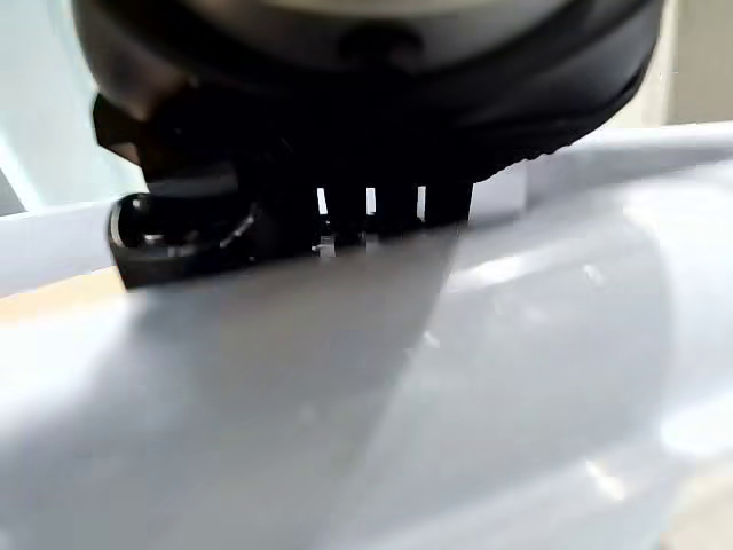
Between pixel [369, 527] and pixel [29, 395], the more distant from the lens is pixel [29, 395].
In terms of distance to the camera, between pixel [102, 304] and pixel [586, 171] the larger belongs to pixel [586, 171].
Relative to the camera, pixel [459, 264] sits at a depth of 4.7in.
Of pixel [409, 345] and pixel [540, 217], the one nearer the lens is pixel [409, 345].
